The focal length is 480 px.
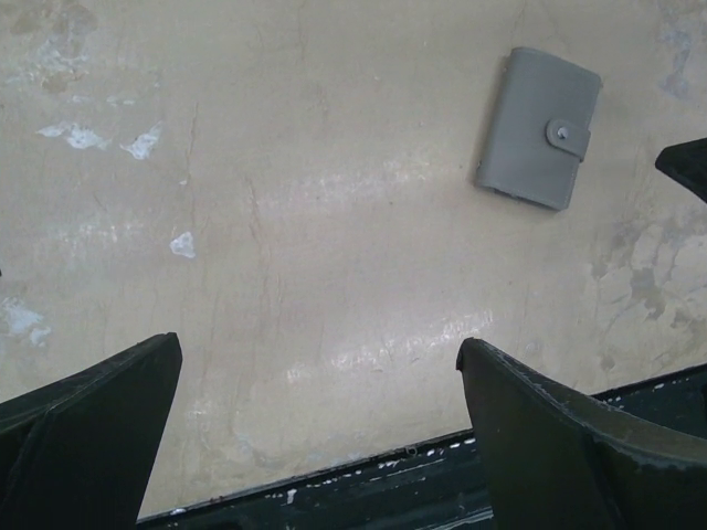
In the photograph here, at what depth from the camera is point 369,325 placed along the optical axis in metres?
0.351

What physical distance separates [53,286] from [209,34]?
0.631ft

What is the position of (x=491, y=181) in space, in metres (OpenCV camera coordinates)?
(0.101, -0.061, 0.351)

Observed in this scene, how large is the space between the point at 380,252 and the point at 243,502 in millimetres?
205

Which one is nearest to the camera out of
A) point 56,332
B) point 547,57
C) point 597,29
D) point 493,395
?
point 493,395

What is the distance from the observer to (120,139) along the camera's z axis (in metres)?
0.301

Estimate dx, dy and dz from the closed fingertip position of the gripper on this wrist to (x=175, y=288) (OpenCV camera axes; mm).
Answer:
(-109, -10, 168)

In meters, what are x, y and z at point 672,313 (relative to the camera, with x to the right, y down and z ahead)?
(0.279, 0.042, 0.418)

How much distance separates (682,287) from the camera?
16.45 inches

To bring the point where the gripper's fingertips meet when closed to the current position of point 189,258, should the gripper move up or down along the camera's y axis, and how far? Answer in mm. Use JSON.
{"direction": "up", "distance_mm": 30}

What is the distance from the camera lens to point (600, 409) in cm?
9.4

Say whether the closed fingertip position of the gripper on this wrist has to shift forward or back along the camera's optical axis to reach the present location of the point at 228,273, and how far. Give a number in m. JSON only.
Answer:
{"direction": "forward", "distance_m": 0.175}

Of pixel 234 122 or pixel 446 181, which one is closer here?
pixel 234 122

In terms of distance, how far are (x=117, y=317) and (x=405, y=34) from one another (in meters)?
0.281

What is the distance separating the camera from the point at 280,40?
0.322 m

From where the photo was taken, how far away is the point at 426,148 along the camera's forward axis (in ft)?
1.155

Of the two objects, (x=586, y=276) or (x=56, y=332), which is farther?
(x=586, y=276)

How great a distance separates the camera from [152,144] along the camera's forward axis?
12.05 inches

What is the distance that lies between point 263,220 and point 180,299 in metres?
0.077

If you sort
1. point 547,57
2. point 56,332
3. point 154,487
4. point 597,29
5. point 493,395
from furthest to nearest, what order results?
point 597,29 > point 547,57 > point 154,487 > point 56,332 > point 493,395

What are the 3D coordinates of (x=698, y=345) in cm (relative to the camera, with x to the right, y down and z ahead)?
(30.9, 7.2, 42.7)

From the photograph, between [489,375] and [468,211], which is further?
[468,211]

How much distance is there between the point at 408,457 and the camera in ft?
1.190

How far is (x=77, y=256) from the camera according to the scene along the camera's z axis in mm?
299

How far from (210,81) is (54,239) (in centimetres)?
14.3

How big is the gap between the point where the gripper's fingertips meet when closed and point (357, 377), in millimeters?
212

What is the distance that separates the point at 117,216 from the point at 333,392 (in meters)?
0.191
